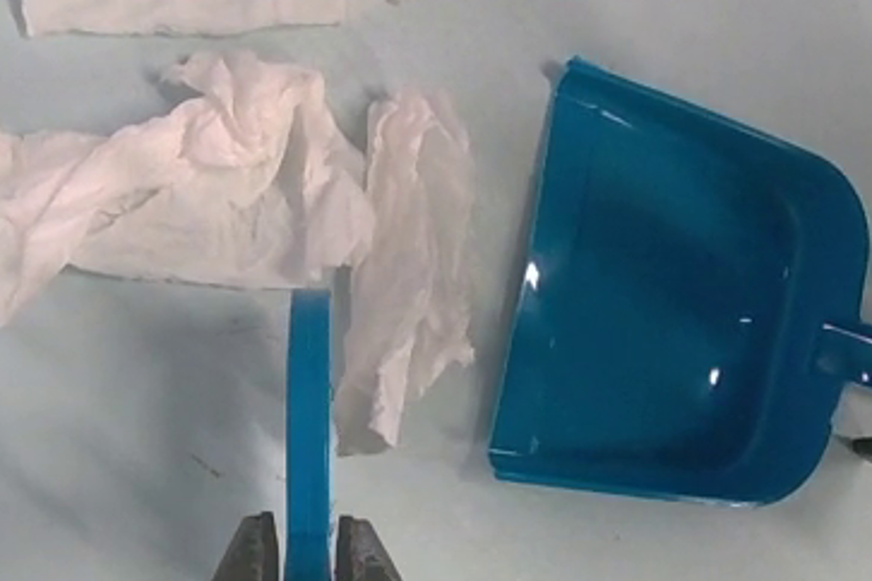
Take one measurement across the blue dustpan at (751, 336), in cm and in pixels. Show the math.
Real span ≈ 12.0 cm
Edge pixels: (721, 501), (787, 144)
Span in the image = √((787 - 721)² + (501 - 144)²) = 363 px
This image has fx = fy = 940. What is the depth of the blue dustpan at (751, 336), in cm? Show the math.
Distance = focal length × real span / span in the image = 940 × 12.0 / 363 = 31.1 cm
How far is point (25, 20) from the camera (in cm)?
23.5
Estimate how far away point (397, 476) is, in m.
0.282
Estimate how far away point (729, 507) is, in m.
0.308
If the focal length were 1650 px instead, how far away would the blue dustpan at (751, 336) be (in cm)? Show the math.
Distance = focal length × real span / span in the image = 1650 × 12.0 / 363 = 54.5 cm
